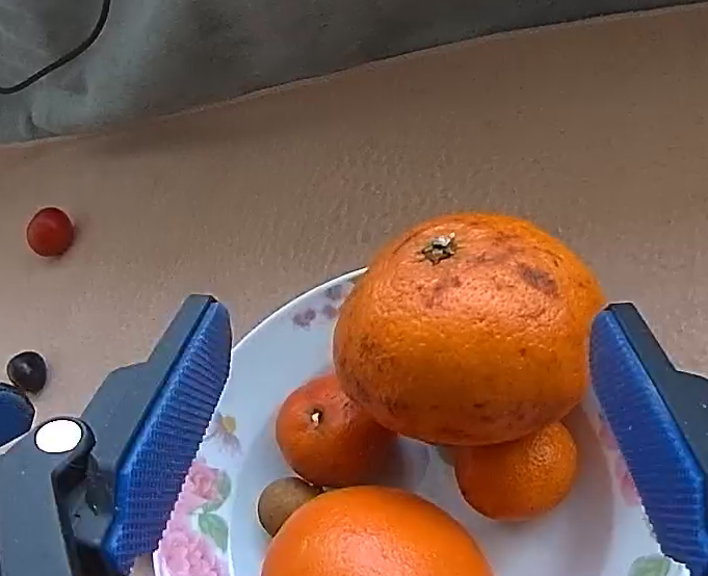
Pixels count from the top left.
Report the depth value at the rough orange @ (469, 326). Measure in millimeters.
Roughly 146 millimeters.
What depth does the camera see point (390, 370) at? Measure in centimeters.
Roughly 15 centimeters.
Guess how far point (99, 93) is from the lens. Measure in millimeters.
Roughly 380 millimeters.
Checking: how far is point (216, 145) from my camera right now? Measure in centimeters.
Roughly 37 centimeters.
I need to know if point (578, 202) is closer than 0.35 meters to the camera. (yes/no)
Yes.
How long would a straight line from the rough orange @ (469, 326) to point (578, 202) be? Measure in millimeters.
Roughly 123 millimeters.
